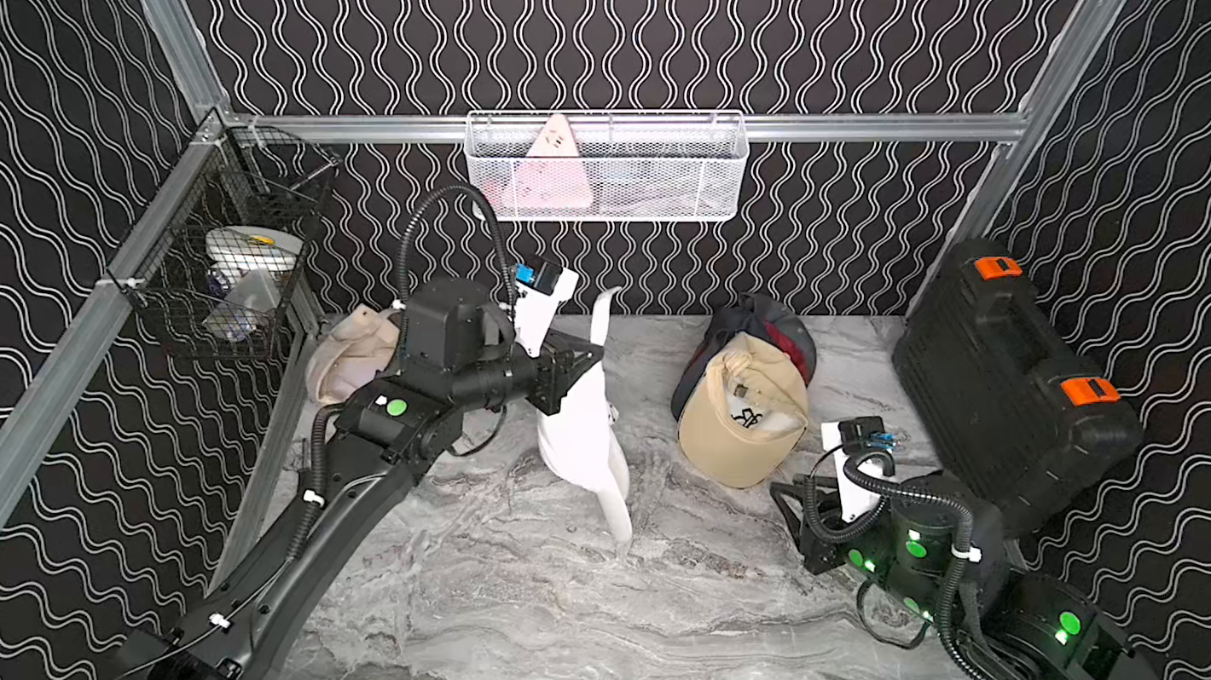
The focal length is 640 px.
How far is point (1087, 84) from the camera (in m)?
0.86
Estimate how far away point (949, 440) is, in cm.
99.1
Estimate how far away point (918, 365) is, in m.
1.06
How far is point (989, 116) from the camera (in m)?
0.94
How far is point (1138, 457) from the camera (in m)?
0.75
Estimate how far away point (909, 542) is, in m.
0.47
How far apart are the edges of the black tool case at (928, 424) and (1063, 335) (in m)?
0.24
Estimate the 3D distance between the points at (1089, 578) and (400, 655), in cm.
90.7
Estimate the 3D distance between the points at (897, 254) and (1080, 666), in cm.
86.7
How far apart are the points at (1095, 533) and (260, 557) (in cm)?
96.4
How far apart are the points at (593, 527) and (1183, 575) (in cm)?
69.1
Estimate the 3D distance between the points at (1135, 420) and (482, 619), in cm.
84.8
